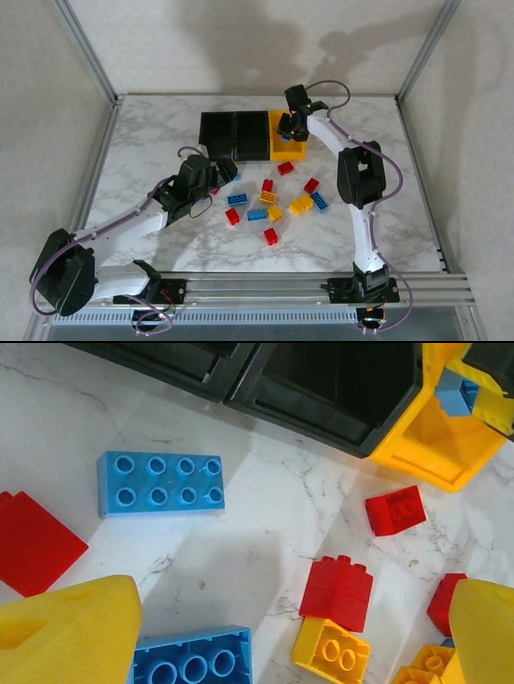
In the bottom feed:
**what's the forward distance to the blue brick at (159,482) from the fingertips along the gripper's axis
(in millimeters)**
106 millimeters.

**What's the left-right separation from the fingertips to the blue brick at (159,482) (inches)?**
2.8 inches left.

